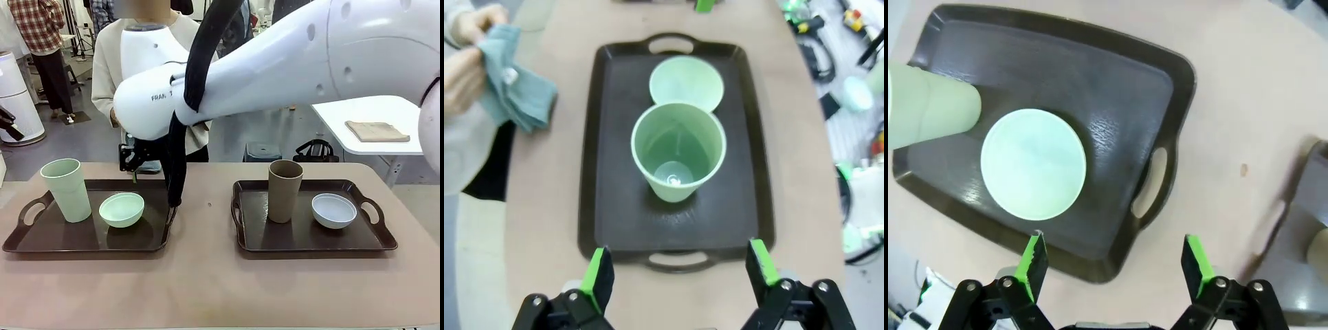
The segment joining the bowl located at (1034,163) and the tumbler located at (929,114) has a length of 12 centimetres.
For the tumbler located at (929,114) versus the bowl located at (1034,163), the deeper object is the bowl.
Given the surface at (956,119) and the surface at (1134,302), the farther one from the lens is the surface at (1134,302).
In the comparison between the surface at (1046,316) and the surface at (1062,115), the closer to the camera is the surface at (1062,115).
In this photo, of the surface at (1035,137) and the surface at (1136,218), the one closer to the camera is the surface at (1035,137).
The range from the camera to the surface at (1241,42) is 25 centimetres.
